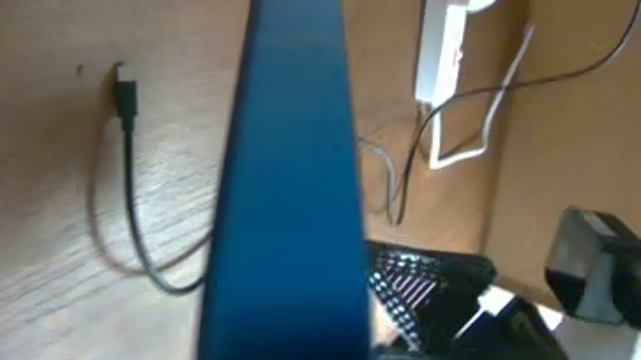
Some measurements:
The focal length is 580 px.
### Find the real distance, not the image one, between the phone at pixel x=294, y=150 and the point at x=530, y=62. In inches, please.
~37.2 in

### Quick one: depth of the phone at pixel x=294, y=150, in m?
~0.076 m

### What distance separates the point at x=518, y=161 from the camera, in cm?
~100.1 cm

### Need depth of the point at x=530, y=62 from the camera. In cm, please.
~93.4 cm

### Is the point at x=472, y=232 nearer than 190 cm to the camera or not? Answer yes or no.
yes

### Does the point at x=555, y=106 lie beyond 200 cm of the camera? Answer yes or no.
no

